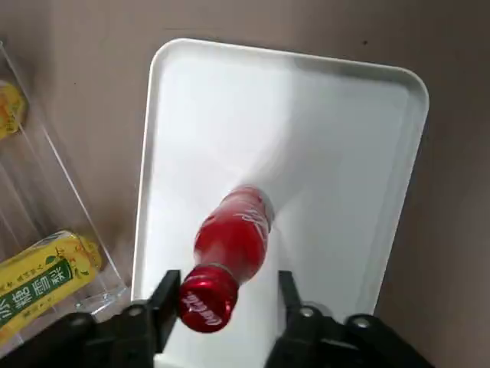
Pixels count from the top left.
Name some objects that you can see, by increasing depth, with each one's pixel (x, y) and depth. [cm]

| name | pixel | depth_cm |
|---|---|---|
| red coca-cola bottle | [230, 245] | 18.2 |
| white plastic tray | [332, 144] | 29.6 |
| clear plastic container | [39, 198] | 35.0 |

